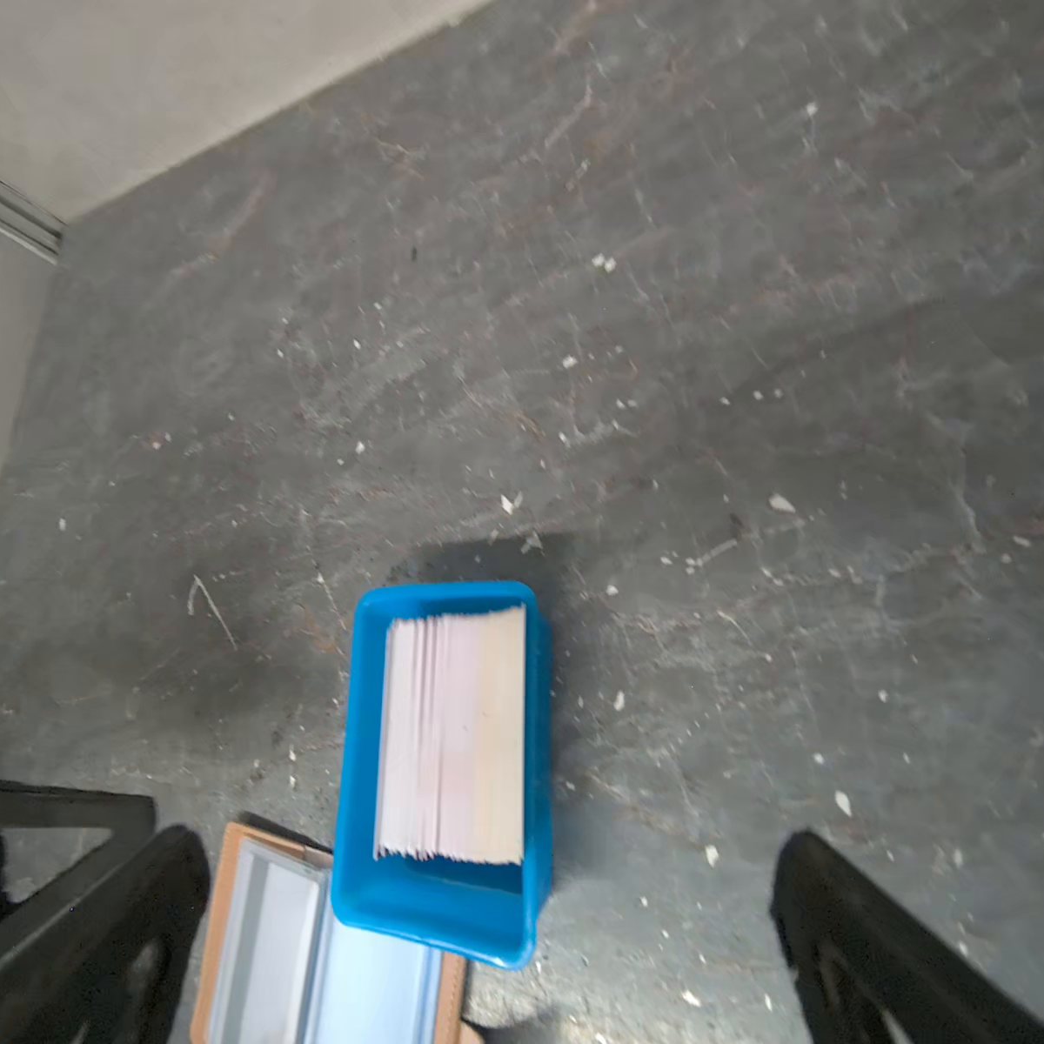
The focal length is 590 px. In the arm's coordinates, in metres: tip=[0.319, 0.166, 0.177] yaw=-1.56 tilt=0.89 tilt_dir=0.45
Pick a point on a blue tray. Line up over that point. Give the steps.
Blue tray: pixel (467, 907)
Going straight down, the gripper lands at: (693, 785)
Offset right in the picture ≈ -0.094 m
Offset up in the picture ≈ -0.048 m
Picture right, in the arm's axes = (cos(yaw), sin(yaw)) = (cos(-1.56), sin(-1.56)) = (0.011, -1.000)
Picture up, in the arm's axes = (-sin(yaw), cos(yaw)) = (1.000, 0.011)
Move = offset right × picture right + offset up × picture up = -0.094 × (0.011, -1.000) + (-0.048) × (1.000, 0.011) = (-0.049, 0.093) m
Goal = tip + move = (0.319, 0.166) + (-0.049, 0.093) = (0.270, 0.259) m
Distance to move = √((-0.049)² + 0.093²) = 0.105 m
Lined up before the move (within 0.02 m)? 0.105 ≥ 0.02, so no
